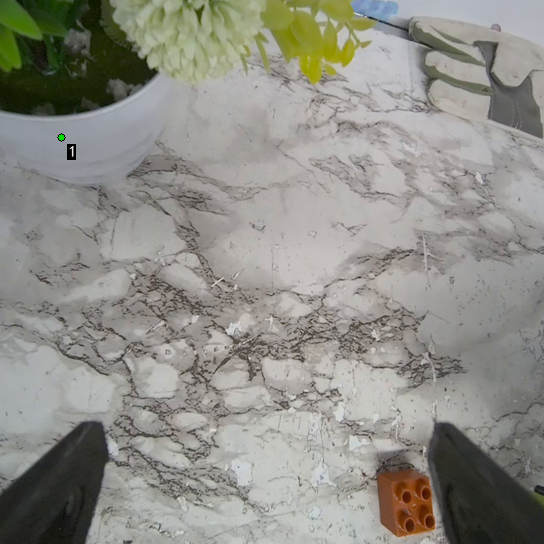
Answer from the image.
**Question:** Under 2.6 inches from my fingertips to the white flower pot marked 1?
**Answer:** No.

